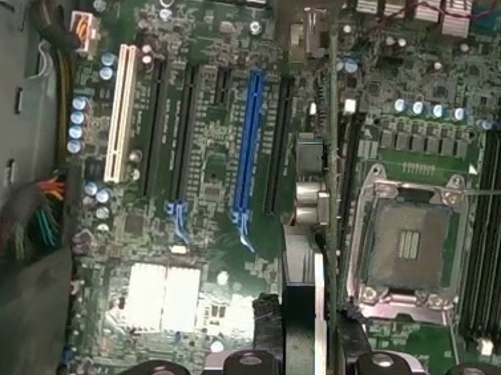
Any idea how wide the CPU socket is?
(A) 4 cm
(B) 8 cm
B
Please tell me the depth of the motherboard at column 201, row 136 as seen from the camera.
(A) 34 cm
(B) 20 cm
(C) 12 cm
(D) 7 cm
A
